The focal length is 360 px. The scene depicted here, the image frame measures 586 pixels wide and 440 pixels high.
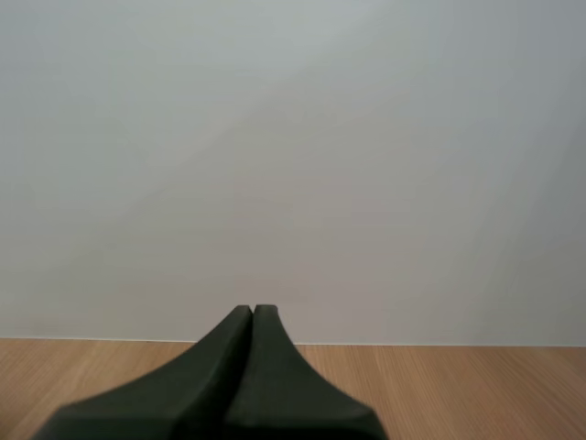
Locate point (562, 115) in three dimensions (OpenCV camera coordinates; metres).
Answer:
(0.283, -0.115, 0.372)

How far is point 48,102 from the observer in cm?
36.2

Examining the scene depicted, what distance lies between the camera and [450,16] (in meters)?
0.343

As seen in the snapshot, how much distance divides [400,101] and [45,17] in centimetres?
35.7

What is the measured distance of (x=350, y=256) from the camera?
1.369ft

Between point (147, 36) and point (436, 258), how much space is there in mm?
392

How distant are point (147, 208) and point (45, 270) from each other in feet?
0.500

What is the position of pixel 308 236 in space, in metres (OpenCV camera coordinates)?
(0.015, 0.014, 0.410)

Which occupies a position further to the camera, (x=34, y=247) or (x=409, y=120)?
(x=34, y=247)

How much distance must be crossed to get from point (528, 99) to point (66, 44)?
18.56 inches

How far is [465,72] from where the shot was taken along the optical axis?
35.9 cm

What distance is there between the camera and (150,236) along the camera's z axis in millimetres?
408

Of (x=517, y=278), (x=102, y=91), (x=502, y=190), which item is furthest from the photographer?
(x=517, y=278)

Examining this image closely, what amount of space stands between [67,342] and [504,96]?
589mm

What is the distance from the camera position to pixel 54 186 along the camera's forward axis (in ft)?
1.277

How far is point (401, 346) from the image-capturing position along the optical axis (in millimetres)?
454

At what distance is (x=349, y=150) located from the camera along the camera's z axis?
38.1 cm

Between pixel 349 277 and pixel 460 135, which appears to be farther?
pixel 349 277

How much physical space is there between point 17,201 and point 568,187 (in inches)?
24.31

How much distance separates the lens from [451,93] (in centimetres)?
36.5

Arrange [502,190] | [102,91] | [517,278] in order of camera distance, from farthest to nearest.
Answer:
[517,278] → [502,190] → [102,91]

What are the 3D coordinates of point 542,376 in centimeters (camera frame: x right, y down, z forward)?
(28.2, 17.4, 40.1)
